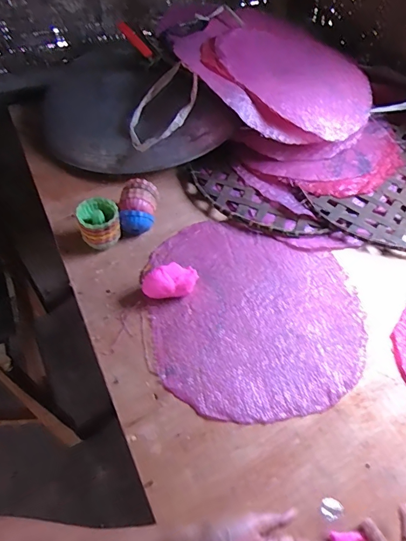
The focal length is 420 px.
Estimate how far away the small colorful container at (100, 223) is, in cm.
68.7
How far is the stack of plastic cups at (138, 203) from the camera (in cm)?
72.4
